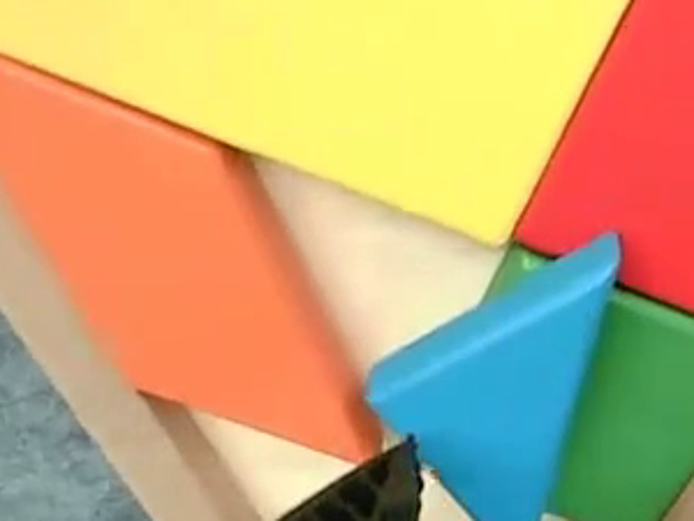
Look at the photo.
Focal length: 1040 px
Input: So how far away from us is point column 595, row 142 in this picture? Roughly is fine.
Output: 11 cm.
Input: So how far away from us is the green square at column 674, row 438 in this picture? Roughly is fine.
Output: 13 cm.
Input: So how far away from us is the blue triangle at column 512, row 392 in this picture? Roughly is fine.
Output: 12 cm.
Input: So how far away from us is point column 156, row 292 in this picture? Roughly is fine.
Output: 13 cm.
Input: So how far away from us is point column 234, row 128 in this picture? Roughly is fine.
Output: 12 cm.
